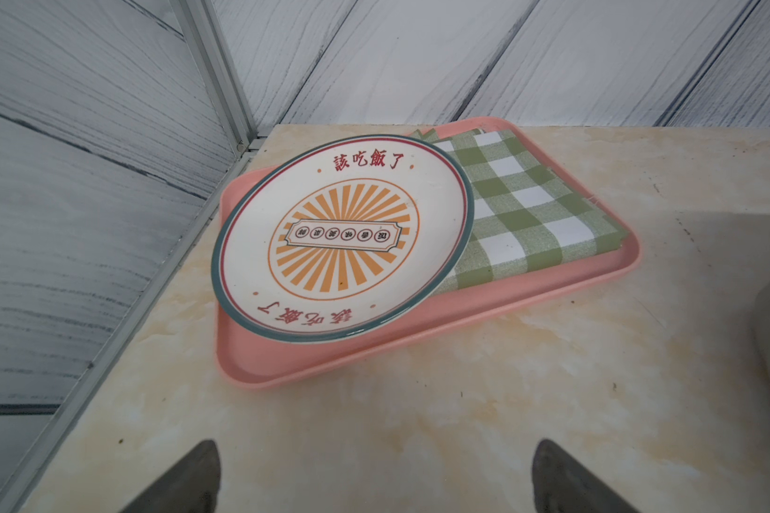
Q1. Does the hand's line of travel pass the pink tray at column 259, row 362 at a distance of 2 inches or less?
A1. no

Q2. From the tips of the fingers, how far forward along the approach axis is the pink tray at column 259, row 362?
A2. The pink tray at column 259, row 362: 92 millimeters.

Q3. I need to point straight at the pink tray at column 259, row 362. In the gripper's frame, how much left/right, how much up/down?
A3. It's 67 millimeters left and 54 millimeters down in the gripper's frame.

